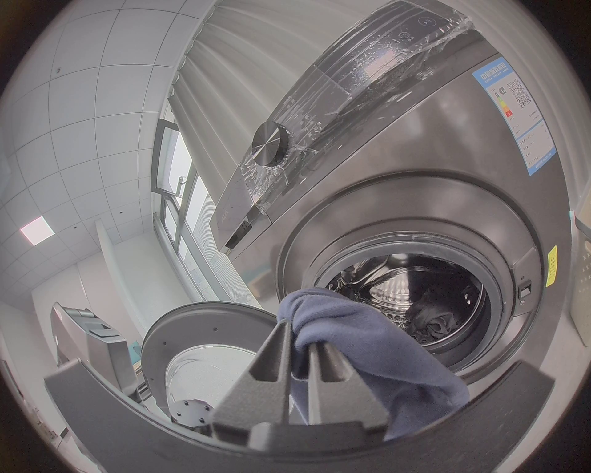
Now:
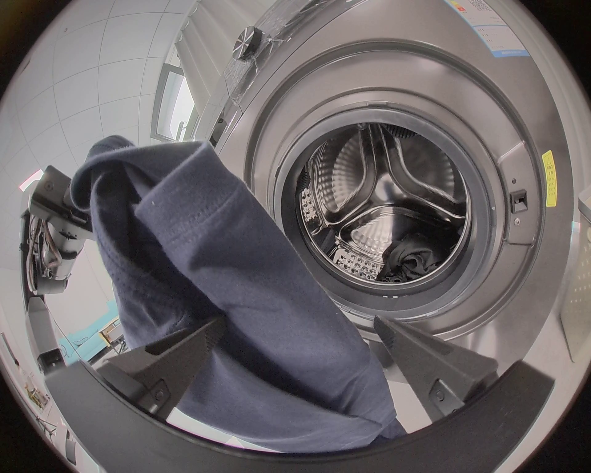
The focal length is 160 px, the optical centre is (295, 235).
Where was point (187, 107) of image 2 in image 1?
[185, 163]
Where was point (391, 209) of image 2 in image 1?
[405, 269]
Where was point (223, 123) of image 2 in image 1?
[250, 226]
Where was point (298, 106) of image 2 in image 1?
[338, 227]
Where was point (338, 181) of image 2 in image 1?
hidden
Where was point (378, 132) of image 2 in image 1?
hidden
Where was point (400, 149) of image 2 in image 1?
hidden
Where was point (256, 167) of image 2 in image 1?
[290, 271]
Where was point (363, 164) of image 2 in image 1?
hidden
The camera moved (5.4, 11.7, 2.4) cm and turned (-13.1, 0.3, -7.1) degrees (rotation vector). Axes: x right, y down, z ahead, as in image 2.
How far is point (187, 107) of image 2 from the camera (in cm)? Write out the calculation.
In image 1: (185, 163)
Lens distortion: too large to triangulate
Depth ≈ 140.2 cm
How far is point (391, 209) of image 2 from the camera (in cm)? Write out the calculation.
In image 1: (405, 269)
Lens distortion: too large to triangulate
Depth ≈ 41.7 cm
